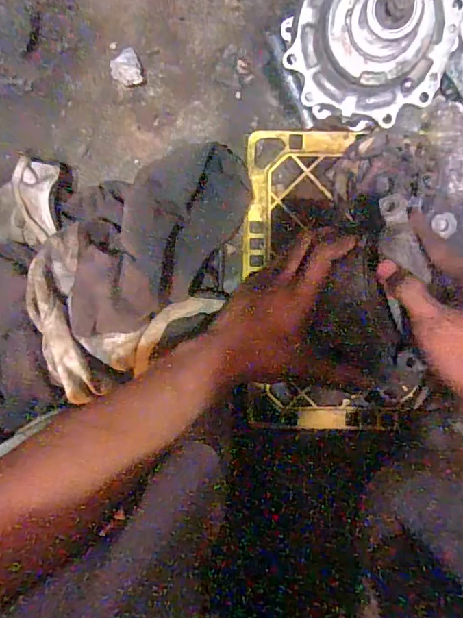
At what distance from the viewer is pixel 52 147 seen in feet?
1.592

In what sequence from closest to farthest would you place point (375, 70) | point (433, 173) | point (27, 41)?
point (375, 70) → point (433, 173) → point (27, 41)

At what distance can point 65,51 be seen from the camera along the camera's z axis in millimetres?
481

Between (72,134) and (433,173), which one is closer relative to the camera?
(433,173)

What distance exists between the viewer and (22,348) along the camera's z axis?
1.451 feet

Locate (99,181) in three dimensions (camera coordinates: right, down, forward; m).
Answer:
(-0.143, -0.139, 0.486)

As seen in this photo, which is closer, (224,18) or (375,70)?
(375,70)

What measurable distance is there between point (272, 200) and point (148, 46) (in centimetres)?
20.7

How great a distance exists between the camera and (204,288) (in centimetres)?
48.6

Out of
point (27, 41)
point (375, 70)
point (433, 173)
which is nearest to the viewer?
point (375, 70)

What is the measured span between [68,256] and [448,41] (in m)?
0.364

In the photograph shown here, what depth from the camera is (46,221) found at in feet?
1.498

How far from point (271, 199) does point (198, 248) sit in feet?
0.313

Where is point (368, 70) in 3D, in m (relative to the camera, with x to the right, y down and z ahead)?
(0.100, -0.175, 0.329)

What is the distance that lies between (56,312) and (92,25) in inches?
12.28

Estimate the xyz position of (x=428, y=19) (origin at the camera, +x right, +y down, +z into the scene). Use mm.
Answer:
(137, -201, 311)

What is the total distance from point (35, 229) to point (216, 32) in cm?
28.1

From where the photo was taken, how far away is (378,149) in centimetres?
46.3

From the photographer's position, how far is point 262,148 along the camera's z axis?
0.474 m

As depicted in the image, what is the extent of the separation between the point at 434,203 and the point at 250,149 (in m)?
0.198

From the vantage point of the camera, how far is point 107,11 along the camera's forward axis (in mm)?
472

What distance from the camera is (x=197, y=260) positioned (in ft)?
1.552

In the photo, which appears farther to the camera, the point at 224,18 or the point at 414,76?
the point at 224,18
